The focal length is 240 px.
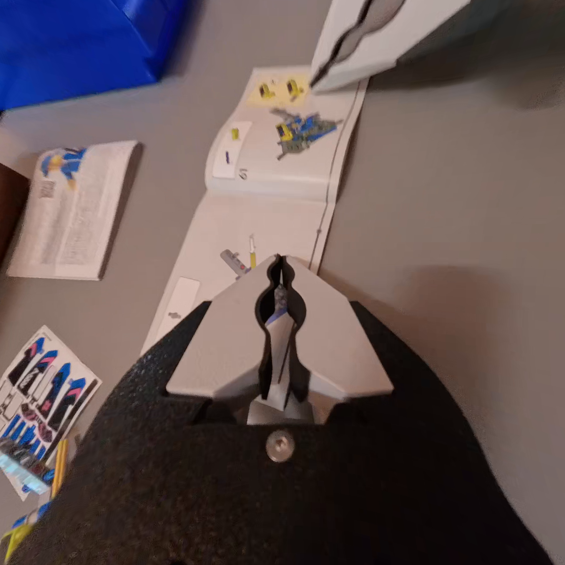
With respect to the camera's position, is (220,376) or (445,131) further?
(445,131)

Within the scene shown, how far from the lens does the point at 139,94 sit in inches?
9.86

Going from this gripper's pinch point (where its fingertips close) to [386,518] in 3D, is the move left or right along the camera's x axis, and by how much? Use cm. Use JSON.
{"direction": "right", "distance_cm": 1.8}

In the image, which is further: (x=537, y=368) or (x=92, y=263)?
(x=92, y=263)

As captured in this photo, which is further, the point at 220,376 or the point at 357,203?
the point at 357,203

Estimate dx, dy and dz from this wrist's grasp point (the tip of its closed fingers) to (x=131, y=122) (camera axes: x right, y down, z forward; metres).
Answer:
(-0.153, -0.147, 0.087)

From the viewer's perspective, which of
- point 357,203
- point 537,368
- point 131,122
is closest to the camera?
point 537,368

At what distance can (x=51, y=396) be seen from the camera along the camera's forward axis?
0.558 feet

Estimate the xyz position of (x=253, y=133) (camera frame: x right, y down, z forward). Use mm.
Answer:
(-22, -114, 181)

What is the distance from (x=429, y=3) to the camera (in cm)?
13.3

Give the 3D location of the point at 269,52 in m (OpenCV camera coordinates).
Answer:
(-0.012, -0.219, 0.225)

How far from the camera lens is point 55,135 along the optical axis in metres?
0.262

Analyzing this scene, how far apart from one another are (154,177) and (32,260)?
13.2 centimetres

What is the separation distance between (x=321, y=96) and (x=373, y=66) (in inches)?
1.66

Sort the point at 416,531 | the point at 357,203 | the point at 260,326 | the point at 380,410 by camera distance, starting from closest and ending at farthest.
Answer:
the point at 416,531 < the point at 380,410 < the point at 260,326 < the point at 357,203

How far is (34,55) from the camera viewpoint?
0.750 feet

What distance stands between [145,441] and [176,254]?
0.489 ft

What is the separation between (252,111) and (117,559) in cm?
24.2

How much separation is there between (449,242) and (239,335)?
0.446 feet

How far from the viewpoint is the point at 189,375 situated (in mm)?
68

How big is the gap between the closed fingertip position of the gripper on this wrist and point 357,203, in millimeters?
66

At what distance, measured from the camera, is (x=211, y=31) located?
0.255 meters

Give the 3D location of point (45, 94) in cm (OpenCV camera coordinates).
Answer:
(-27.3, -21.6, 27.3)

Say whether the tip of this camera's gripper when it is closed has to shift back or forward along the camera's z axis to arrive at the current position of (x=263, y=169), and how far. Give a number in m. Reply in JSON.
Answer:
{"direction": "forward", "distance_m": 0.022}

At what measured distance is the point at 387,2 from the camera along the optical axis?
8.28 inches

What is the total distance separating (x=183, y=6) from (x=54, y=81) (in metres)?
0.166

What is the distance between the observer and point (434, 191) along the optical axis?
0.153 metres
